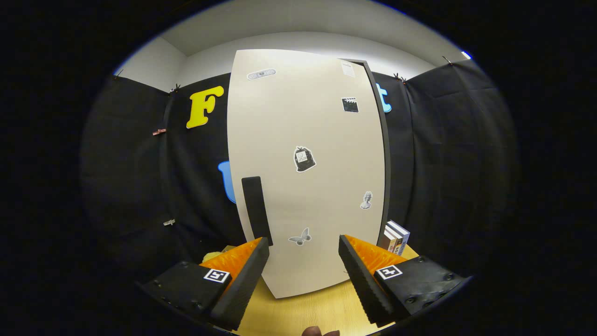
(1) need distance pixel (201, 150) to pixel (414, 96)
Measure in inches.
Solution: 61.1 inches
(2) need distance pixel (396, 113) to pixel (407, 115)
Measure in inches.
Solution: 4.3 inches
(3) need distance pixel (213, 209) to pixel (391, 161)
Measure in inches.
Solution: 47.1 inches
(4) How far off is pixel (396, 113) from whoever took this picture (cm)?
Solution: 87.1 centimeters
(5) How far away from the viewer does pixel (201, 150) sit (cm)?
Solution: 74.7 centimeters
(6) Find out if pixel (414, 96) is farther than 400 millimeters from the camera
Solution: Yes
